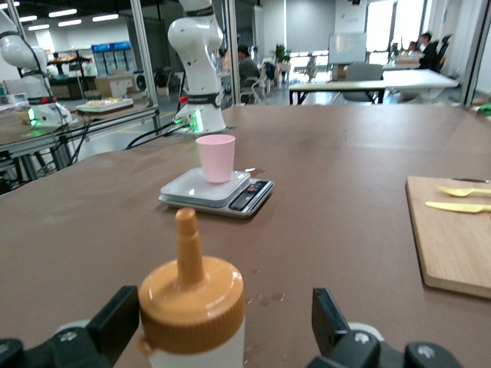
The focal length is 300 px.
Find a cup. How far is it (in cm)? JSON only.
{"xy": [215, 147], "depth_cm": 54.9}
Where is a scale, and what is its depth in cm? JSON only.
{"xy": [238, 197], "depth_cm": 56.2}
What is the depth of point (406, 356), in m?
0.097
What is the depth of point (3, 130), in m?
1.529
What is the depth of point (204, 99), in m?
1.112
